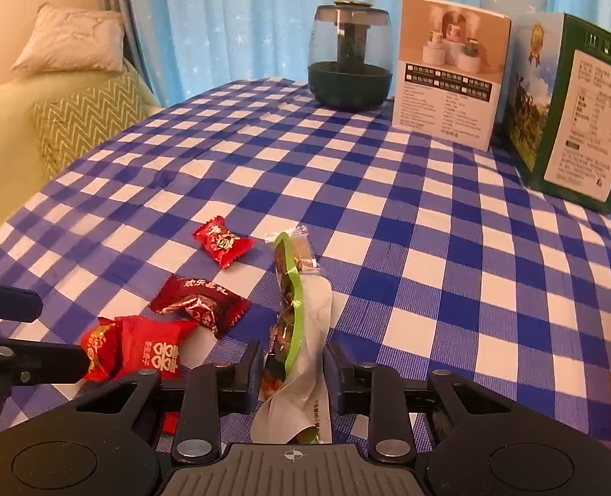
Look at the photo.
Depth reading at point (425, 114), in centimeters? 39.2
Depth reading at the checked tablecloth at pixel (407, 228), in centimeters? 25.1
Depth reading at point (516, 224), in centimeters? 25.8
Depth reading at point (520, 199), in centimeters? 28.7
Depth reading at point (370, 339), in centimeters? 17.9
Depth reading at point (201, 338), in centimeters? 17.8
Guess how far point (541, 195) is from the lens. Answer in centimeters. 30.2
